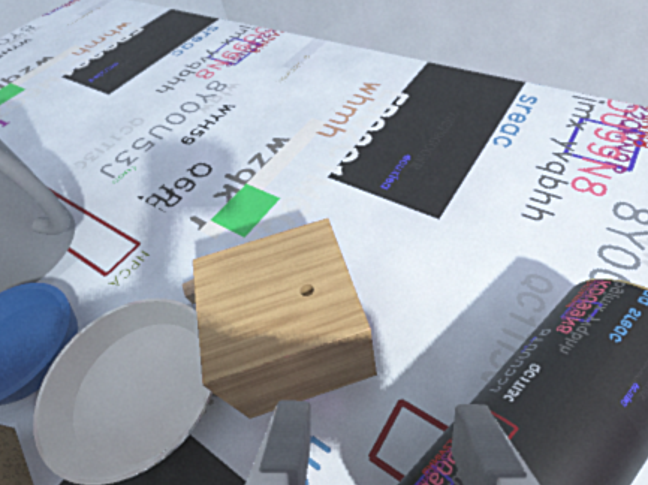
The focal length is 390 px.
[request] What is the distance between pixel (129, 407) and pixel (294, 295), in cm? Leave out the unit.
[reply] 11.2
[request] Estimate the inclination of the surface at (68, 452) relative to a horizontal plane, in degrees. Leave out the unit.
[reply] 60
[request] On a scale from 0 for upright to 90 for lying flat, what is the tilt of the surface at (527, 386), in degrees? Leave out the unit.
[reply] 54
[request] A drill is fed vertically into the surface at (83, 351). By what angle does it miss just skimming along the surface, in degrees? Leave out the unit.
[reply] 26
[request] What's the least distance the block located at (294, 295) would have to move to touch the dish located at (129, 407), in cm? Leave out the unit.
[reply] 0.7
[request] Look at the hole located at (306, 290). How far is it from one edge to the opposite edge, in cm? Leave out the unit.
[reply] 0.6
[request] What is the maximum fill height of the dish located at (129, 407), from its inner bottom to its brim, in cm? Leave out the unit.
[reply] 1.4
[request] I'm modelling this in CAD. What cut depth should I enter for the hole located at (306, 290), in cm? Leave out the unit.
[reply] 0.7
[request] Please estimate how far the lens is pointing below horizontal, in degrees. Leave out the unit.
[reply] 52
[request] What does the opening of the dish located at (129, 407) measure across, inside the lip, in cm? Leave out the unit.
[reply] 8.6
